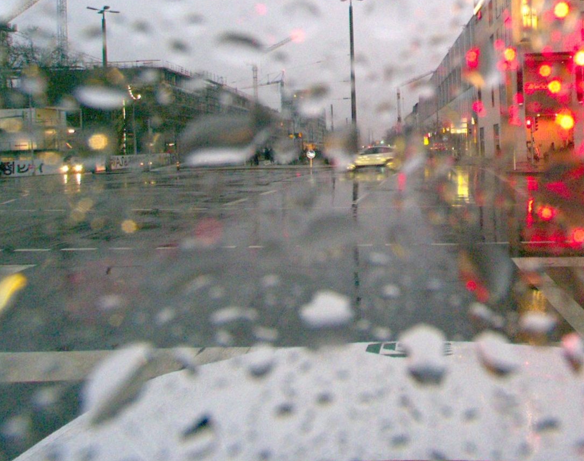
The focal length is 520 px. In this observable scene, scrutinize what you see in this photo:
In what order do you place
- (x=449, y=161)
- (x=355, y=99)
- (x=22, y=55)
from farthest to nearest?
(x=22, y=55)
(x=449, y=161)
(x=355, y=99)

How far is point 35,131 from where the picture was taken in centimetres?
7403

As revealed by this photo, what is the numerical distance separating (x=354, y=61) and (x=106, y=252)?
39.3m

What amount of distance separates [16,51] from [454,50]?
65.8 m

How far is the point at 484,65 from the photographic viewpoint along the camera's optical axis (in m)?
50.7

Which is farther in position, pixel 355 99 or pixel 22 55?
pixel 22 55

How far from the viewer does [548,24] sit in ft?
31.2

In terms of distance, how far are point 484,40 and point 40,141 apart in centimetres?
5770

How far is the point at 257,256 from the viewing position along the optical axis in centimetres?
749

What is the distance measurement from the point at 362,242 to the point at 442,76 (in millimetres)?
49483

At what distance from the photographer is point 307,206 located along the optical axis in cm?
4012

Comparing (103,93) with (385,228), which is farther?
(103,93)

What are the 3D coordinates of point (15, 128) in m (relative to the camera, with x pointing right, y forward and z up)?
(-33.90, 74.05, 13.28)

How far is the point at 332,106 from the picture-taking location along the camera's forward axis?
39.0 m

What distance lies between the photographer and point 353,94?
44.4m

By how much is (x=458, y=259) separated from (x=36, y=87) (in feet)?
213

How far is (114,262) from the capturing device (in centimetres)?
774

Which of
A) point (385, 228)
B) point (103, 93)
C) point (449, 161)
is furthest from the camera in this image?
point (449, 161)

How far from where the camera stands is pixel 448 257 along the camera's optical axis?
54623 millimetres

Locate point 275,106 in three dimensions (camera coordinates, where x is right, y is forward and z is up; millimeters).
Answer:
(-1000, 39261, 9143)

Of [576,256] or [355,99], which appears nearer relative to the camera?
[576,256]

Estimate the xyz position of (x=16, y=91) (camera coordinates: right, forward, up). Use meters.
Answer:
(-38.50, 83.41, 20.46)

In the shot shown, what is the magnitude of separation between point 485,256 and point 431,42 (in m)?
23.2
